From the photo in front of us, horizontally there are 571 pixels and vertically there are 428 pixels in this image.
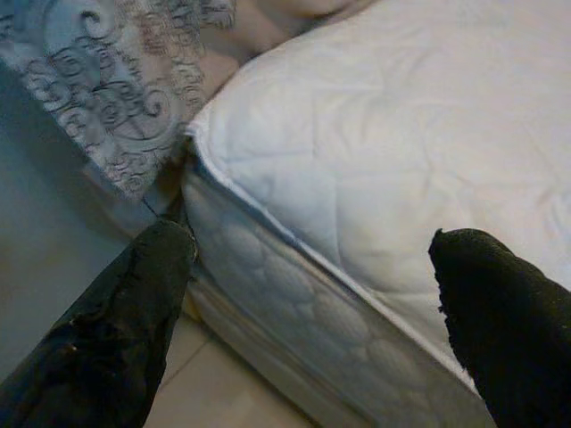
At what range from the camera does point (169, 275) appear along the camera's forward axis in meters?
0.084

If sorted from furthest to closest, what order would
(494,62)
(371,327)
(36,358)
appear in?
(494,62), (371,327), (36,358)

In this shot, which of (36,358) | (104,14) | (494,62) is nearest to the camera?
(36,358)

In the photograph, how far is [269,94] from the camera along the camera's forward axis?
418 millimetres

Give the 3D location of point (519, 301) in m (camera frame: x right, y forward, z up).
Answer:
(0.046, 0.069, -0.018)

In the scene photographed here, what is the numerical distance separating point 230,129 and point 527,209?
0.307 meters

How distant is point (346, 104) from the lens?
0.417 m

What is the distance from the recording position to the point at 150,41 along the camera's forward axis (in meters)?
0.320

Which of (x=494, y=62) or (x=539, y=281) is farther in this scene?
(x=494, y=62)

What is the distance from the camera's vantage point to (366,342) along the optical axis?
15.26 inches

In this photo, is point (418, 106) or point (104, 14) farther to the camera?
point (418, 106)

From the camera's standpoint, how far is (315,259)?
36.6 centimetres

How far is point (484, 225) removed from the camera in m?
0.332

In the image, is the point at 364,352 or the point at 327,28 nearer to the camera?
the point at 364,352

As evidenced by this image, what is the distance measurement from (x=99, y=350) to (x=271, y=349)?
534mm

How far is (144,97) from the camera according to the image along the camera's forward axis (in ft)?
1.069

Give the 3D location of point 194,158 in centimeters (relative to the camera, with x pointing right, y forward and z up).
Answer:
(-10.2, 40.4, 5.9)

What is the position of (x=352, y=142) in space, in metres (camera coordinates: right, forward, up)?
(0.072, 0.381, 0.073)

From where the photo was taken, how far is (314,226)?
0.352m

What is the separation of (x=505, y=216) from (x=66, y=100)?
40.6 cm

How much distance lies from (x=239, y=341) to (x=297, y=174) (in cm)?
39.2

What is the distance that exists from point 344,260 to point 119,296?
0.294m

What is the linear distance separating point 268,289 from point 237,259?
0.054 m
